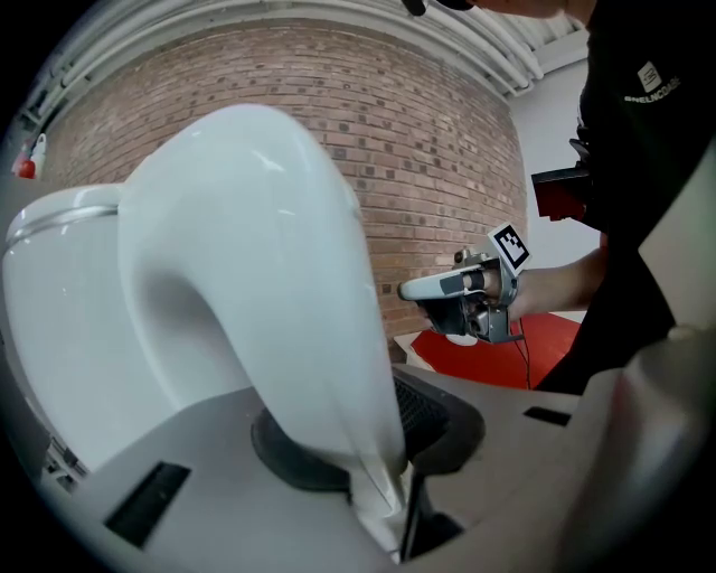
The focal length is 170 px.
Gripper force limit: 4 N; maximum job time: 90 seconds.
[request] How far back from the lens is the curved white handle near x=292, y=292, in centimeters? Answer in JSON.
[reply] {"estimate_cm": 4.8}
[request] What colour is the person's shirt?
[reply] Black
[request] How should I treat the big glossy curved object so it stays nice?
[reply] Grip it gently and avoid scratching it
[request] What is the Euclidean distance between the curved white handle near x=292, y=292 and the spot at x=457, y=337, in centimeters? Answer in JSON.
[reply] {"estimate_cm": 80.9}
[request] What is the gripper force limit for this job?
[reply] 4 N
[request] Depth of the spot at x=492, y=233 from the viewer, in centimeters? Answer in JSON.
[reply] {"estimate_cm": 18.2}
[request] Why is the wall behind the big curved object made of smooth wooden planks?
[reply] It isn't wooden planks; that wall is made of bricks.
